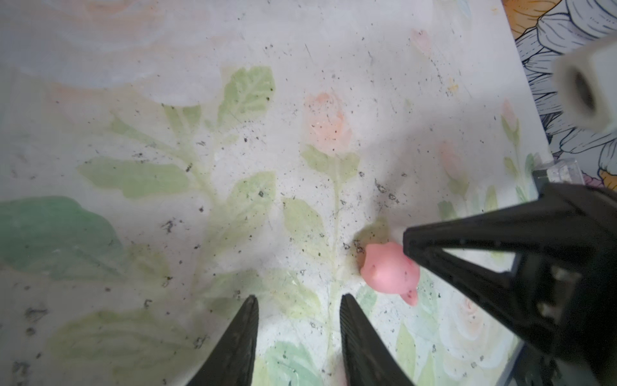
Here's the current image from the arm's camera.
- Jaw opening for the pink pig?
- 41 mm
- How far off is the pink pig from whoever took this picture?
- 146 mm
